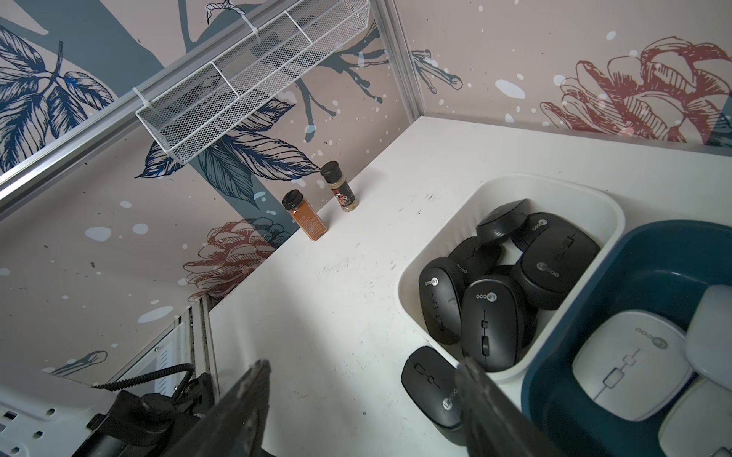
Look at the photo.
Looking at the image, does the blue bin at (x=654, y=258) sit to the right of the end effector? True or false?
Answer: True.
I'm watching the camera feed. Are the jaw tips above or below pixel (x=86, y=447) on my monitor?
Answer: Above.
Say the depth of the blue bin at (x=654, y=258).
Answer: 10.2 inches.
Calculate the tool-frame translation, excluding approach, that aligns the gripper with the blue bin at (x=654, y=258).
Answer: Right: 11.5 inches and down: 2.2 inches.
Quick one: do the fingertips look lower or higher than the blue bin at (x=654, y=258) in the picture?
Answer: Lower.
